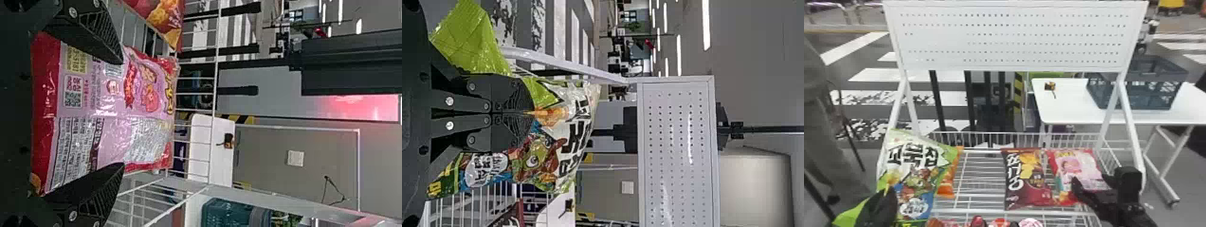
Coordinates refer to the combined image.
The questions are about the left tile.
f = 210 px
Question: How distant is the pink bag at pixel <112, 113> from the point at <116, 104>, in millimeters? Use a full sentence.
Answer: The direct distance between the point at <116, 104> and the pink bag at pixel <112, 113> works out to 10 millimeters.

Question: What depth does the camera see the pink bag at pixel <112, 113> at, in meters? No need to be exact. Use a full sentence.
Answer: The distance between the lens and the pink bag at pixel <112, 113> is 0.20 meters.

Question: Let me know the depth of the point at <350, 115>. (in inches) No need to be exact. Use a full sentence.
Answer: The point at <350, 115> is at a depth of 64 inches.

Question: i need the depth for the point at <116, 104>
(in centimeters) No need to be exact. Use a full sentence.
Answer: The point at <116, 104> is at a depth of 20 centimeters.

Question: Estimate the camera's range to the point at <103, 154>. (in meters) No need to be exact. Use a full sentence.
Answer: The point at <103, 154> lies at roughly 0.20 meters from the camera.

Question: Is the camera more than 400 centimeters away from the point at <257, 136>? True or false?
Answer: False.

